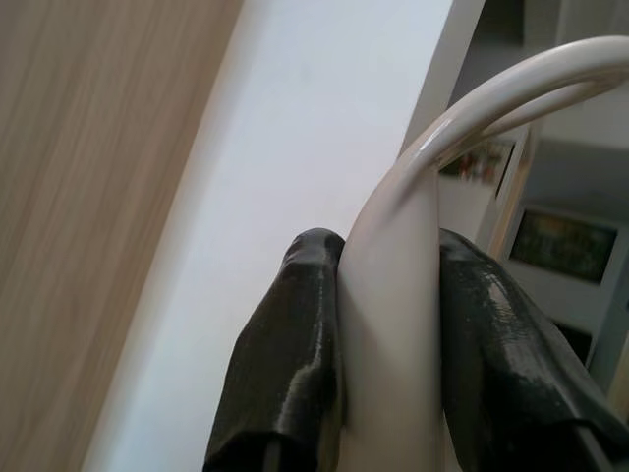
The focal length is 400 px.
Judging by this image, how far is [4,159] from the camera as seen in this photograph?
56.5 cm

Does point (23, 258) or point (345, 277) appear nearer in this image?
point (345, 277)

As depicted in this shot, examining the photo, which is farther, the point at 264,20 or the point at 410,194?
the point at 264,20

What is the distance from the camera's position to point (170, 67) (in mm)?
775

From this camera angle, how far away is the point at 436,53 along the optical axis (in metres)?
0.592

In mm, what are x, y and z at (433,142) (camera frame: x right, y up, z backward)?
(21, 15, -69)

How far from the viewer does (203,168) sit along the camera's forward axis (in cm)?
77.5

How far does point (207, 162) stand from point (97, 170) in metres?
0.192

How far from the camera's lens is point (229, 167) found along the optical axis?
0.750 meters

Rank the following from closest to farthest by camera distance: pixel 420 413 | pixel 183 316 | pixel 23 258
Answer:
pixel 420 413
pixel 23 258
pixel 183 316

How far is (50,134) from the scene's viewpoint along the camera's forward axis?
1.998 feet

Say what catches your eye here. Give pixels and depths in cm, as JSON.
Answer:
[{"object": "white looped dustpan handle", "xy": [472, 108], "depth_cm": 6.7}]

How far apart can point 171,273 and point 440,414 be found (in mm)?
762

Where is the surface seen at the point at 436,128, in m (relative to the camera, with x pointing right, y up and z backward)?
(0.021, 0.018, -0.069)

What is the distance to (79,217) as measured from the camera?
0.675 meters

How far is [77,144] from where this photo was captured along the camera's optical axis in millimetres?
644

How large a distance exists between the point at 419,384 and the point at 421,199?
0.107ft

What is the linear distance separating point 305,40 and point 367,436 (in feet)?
2.503
